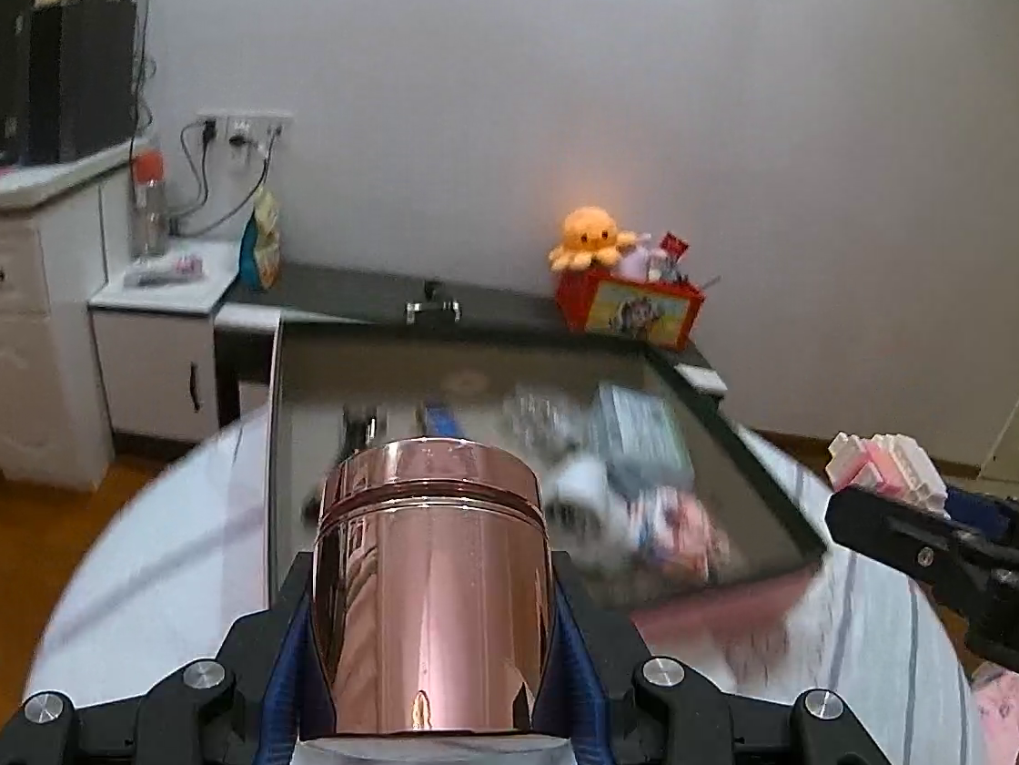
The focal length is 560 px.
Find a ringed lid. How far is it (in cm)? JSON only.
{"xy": [432, 588], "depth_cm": 8.1}
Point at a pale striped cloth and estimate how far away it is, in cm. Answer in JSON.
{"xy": [148, 598], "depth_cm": 22.8}
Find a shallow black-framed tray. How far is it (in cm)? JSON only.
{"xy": [731, 450], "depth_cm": 32.0}
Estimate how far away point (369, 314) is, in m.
1.197
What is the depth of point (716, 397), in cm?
121.2
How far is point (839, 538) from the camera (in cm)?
12.9
